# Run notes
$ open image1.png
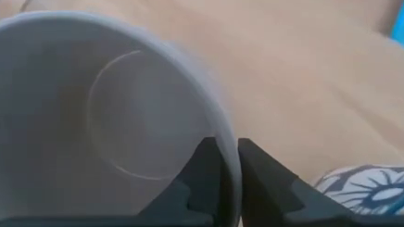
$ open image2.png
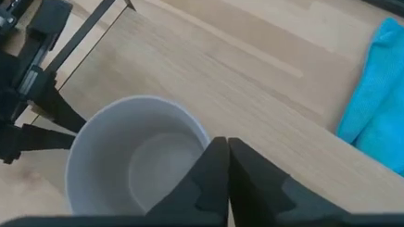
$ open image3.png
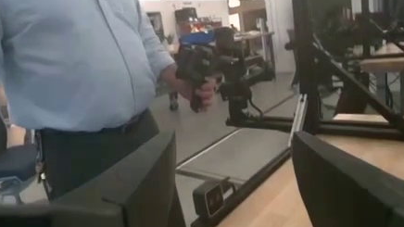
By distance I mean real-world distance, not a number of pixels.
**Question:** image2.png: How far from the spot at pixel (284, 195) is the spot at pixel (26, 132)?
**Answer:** It's about 21.7cm.

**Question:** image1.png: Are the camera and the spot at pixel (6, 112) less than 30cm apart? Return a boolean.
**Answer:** True

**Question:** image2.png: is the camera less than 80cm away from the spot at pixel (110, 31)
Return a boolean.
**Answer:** True

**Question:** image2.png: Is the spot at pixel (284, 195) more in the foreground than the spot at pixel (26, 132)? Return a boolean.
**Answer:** True

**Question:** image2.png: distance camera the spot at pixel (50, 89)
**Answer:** It's 23.7cm away.

